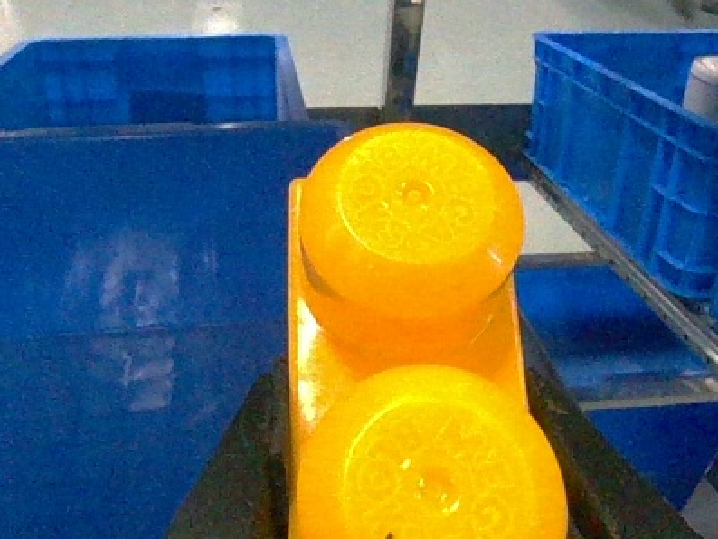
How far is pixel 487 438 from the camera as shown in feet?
0.224

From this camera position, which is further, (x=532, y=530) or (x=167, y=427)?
(x=167, y=427)

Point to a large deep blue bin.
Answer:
(11, 259)

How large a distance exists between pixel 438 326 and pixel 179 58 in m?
0.906

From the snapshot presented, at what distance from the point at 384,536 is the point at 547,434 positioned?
22 mm

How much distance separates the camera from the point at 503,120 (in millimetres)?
1008

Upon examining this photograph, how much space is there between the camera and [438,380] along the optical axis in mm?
71

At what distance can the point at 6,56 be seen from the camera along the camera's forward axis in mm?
794

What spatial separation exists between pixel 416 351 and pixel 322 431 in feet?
0.044

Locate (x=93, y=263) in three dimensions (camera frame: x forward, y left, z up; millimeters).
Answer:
(543, 201, 5)

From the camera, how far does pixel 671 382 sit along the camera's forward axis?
0.645 meters

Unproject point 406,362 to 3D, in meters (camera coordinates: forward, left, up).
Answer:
(0.079, -0.005, -0.010)

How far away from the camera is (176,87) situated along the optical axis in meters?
0.920

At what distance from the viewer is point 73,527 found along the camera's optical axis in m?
0.424

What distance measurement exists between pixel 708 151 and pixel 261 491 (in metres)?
0.620

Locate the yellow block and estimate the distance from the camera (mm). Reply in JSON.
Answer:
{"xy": [411, 225], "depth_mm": 72}

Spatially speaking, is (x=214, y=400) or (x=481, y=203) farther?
(x=214, y=400)

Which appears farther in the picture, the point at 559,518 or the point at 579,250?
the point at 579,250

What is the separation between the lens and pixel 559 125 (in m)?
0.907
